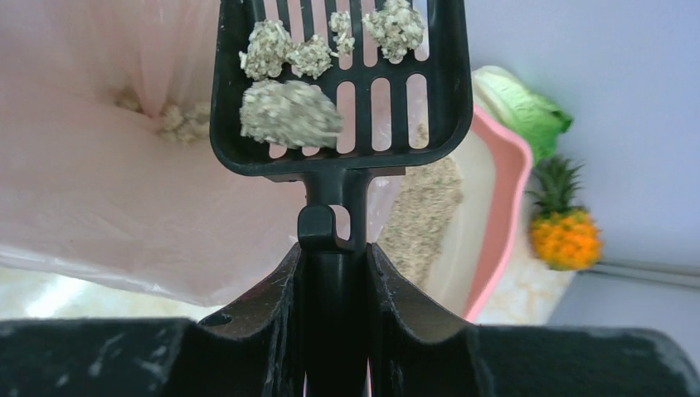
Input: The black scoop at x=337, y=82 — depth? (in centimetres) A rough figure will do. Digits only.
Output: 16
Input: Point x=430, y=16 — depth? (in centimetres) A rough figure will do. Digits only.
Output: 15
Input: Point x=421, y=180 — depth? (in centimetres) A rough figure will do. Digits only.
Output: 53
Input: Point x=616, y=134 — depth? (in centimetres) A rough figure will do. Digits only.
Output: 50
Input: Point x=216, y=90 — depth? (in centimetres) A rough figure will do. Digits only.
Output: 15
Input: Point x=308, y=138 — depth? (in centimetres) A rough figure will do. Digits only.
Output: 15
